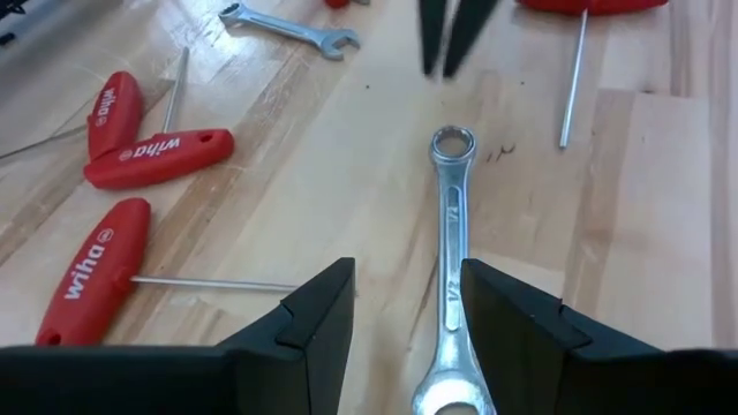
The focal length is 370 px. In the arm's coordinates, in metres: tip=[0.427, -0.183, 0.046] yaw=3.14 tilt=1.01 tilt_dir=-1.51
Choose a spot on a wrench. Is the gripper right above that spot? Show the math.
Wrench: at (452, 386)
Going straight down, the gripper lands at: (410, 322)
Error right in the picture ~ 0.012 m
Error up in the picture ~ -0.022 m
Picture right, in the arm's axes = (cos(yaw), sin(yaw)) = (cos(3.14), sin(3.14)) = (-1.000, 0.002)
Picture up, in the arm's axes = (-sin(yaw), cos(yaw)) = (-0.002, -1.000)
Move = error right * picture right + error up * picture up = 0.012 * (-1.000, 0.002) + (-0.022) * (-0.002, -1.000) = (-0.012, 0.022) m
New position = tip + move = (0.427, -0.183) + (-0.012, 0.022) = (0.415, -0.161) m
Distance to move = sqrt((-0.012)**2 + 0.022**2) = 0.025 m
Lined up (within 0.02 m)? 0.025 >= 0.02, so no
